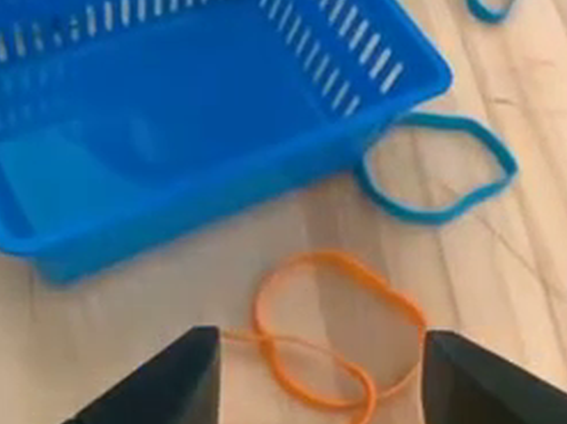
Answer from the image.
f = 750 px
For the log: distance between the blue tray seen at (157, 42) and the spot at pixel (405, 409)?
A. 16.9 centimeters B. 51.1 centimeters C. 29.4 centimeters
A. 16.9 centimeters
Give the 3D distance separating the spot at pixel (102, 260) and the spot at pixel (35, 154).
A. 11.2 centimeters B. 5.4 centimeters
B. 5.4 centimeters
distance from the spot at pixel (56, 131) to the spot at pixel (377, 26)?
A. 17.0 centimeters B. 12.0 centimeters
B. 12.0 centimeters
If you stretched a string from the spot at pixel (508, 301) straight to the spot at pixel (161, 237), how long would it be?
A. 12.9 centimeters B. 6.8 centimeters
A. 12.9 centimeters
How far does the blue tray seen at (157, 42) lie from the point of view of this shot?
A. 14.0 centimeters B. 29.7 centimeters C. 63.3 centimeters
B. 29.7 centimeters
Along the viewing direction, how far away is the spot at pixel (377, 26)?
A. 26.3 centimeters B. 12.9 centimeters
A. 26.3 centimeters
